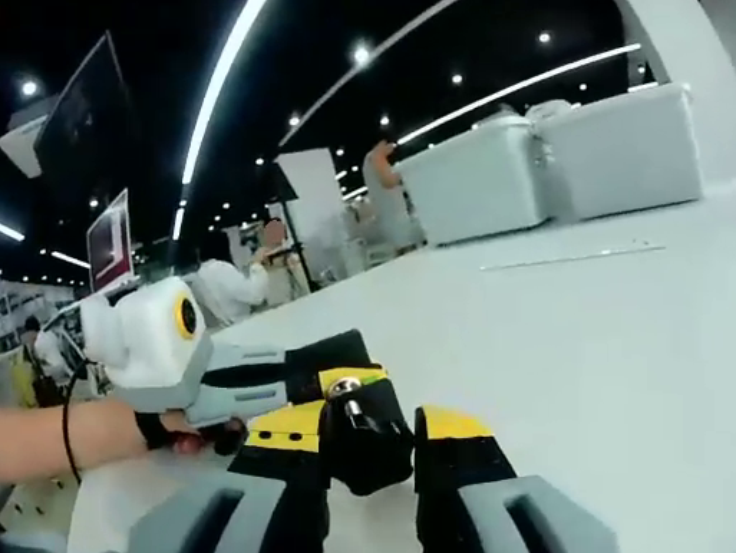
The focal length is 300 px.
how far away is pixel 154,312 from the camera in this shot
Approximately 133 millimeters.
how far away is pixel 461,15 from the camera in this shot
Approximately 2333 millimeters.
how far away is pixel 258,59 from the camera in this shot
Approximately 2494 millimeters.
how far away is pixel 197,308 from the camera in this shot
Approximately 183 millimeters.
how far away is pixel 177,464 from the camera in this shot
Approximately 159 millimeters.
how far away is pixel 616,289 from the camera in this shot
Approximately 214 millimeters.
